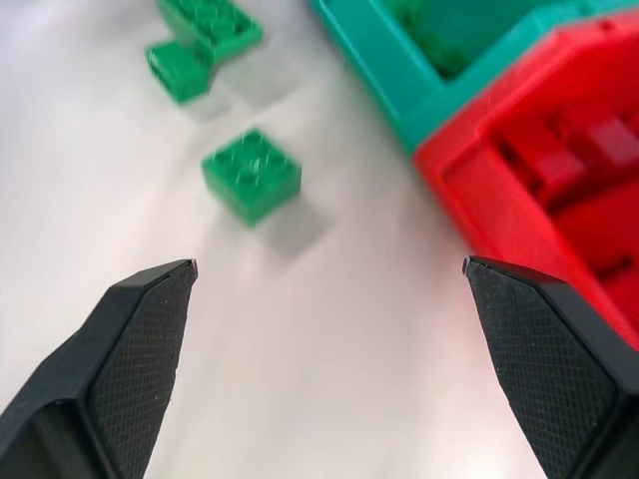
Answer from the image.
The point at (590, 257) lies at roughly 13.5 cm from the camera.
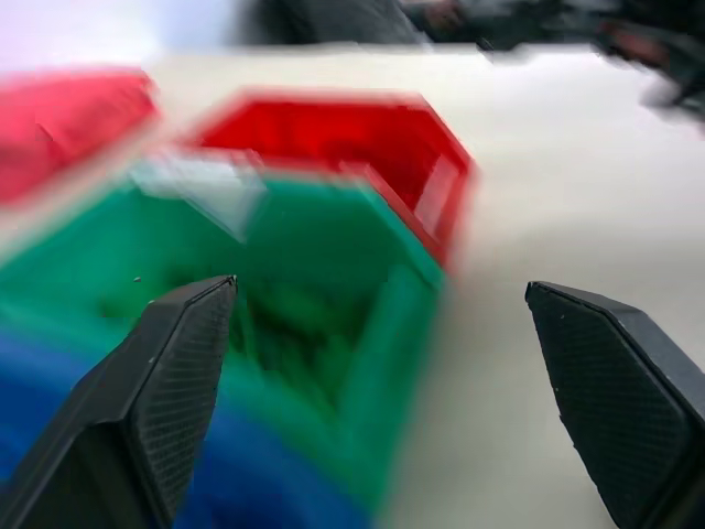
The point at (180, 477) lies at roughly 6.8 cm from the camera.
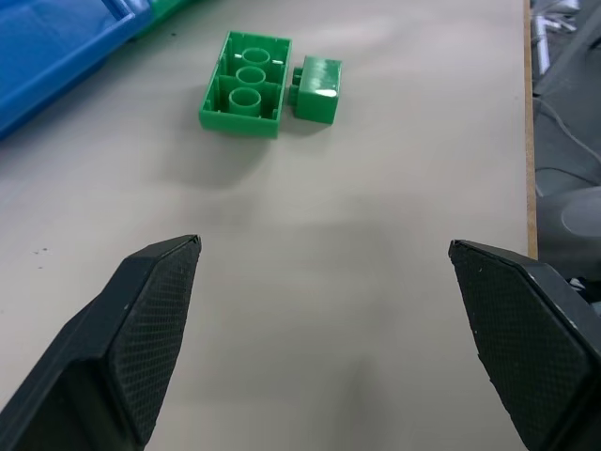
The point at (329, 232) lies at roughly 14.4 cm from the camera.
